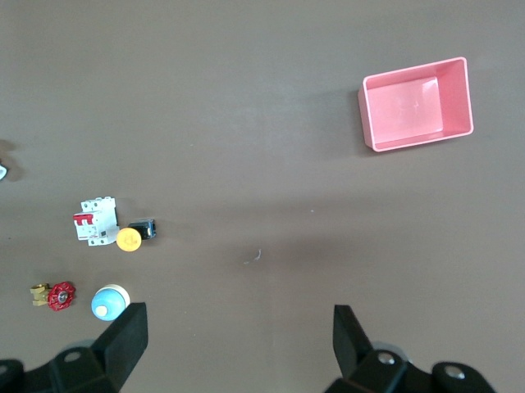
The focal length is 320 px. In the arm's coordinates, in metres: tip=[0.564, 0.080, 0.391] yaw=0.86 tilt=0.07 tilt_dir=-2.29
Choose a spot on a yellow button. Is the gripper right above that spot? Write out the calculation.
Yellow button: pixel (128, 237)
Going straight down, the gripper lands at: (272, 205)
Offset right in the picture ≈ -0.224 m
Offset up in the picture ≈ -0.037 m
Picture right, in the arm's axes = (cos(yaw), sin(yaw)) = (cos(0.86), sin(0.86)) = (0.652, 0.758)
Picture up, in the arm's axes = (-sin(yaw), cos(yaw)) = (-0.758, 0.652)
Move = offset right × picture right + offset up × picture up = -0.224 × (0.652, 0.758) + (-0.037) × (-0.758, 0.652) = (-0.118, -0.194) m
Goal = tip + move = (0.564, 0.080) + (-0.118, -0.194) = (0.446, -0.114) m
Distance to move = √((-0.118)² + (-0.194)²) = 0.227 m
Lined up (within 0.02 m)? 0.227 ≥ 0.02, so no
